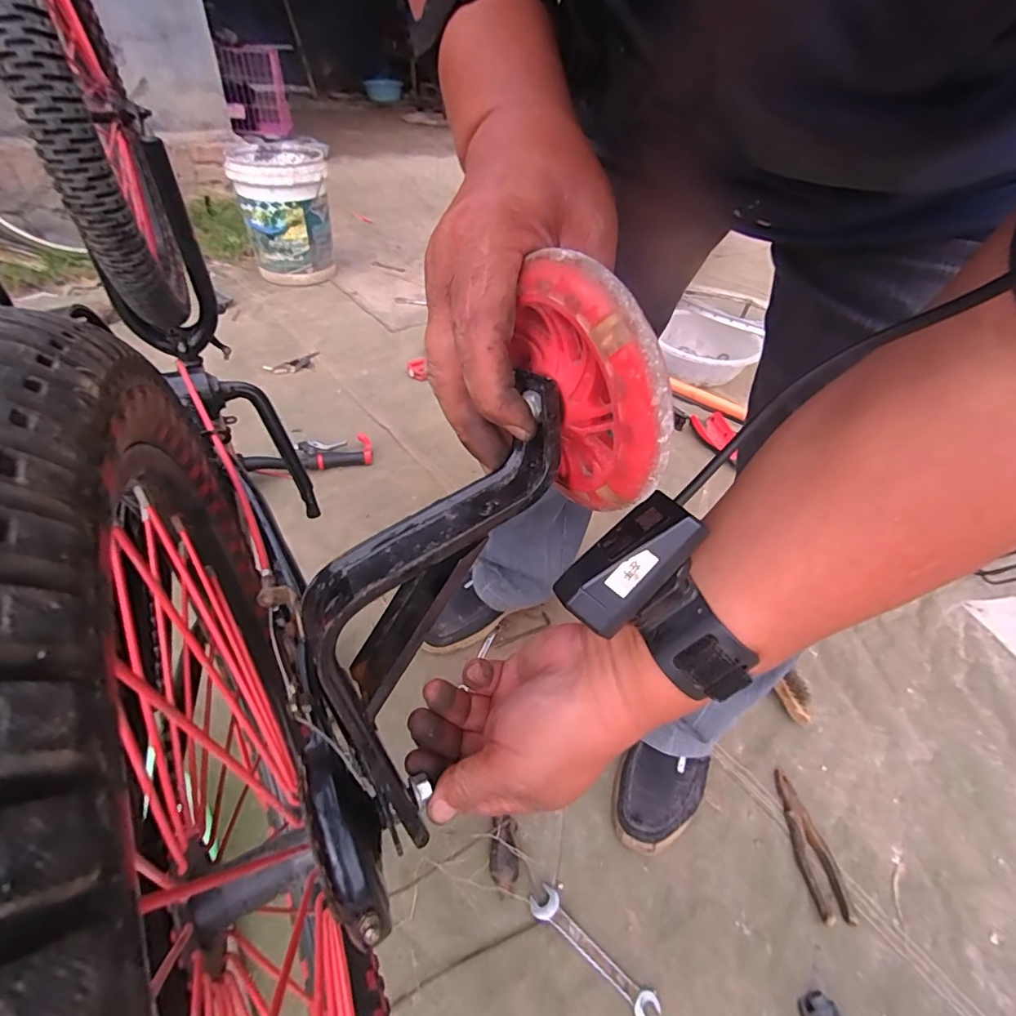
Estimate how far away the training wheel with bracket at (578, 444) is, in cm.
21.3
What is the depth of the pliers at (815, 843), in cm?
63.5
